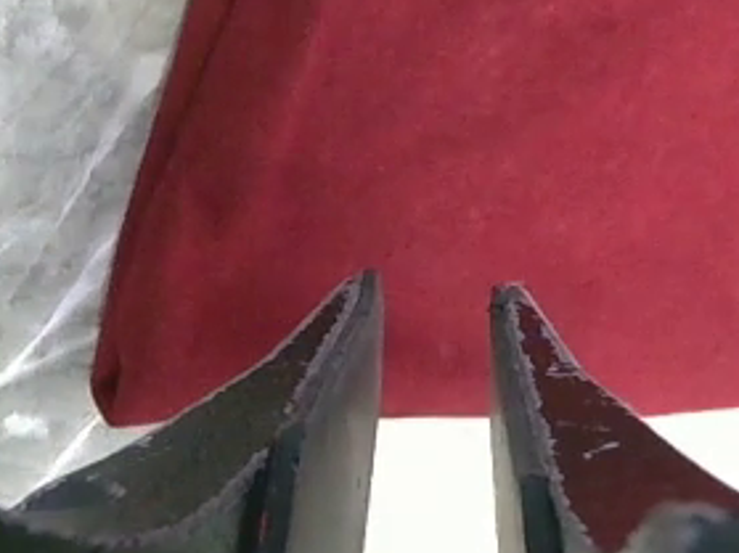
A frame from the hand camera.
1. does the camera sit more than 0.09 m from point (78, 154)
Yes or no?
Yes.
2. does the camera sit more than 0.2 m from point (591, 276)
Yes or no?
Yes.
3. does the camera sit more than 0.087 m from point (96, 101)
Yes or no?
Yes.
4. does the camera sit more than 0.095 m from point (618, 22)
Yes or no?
Yes.
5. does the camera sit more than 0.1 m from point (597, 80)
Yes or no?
Yes.
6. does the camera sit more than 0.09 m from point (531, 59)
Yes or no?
Yes.
